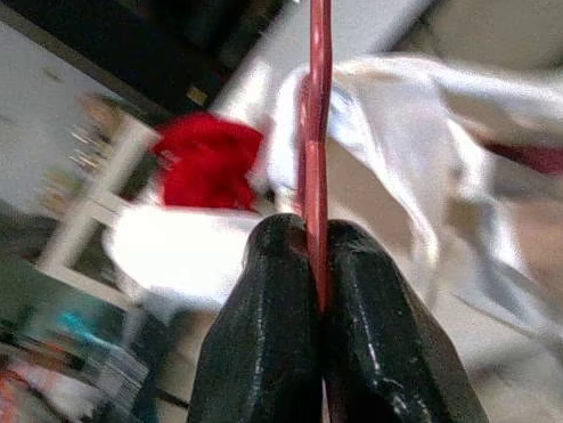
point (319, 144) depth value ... 8.3 centimetres
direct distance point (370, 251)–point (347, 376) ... 2.1 centimetres
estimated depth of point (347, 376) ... 6.3 centimetres
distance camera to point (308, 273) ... 7.2 centimetres
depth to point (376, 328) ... 6.3 centimetres
